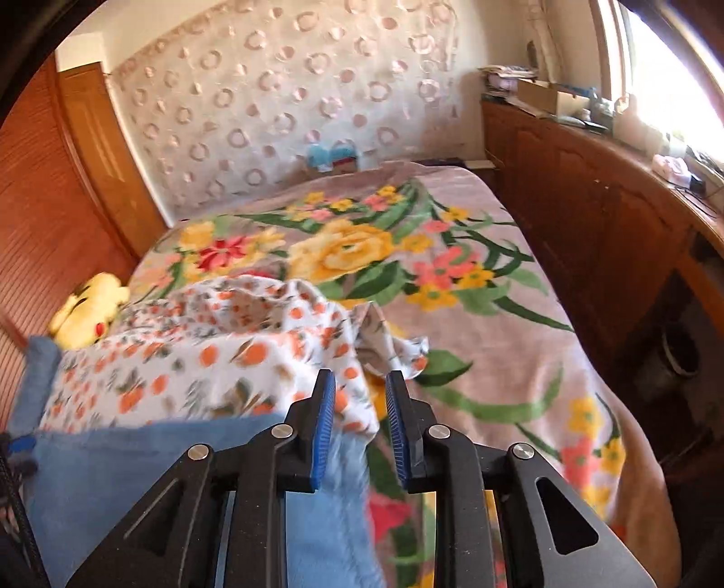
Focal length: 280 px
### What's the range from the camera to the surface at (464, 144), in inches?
59 inches

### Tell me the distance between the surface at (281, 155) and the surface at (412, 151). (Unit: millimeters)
836 millimeters

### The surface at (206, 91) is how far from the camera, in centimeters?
118 centimeters

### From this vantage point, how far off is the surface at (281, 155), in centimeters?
158 centimeters

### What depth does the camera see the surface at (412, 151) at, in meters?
1.56 meters

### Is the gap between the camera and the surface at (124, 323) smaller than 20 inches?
No

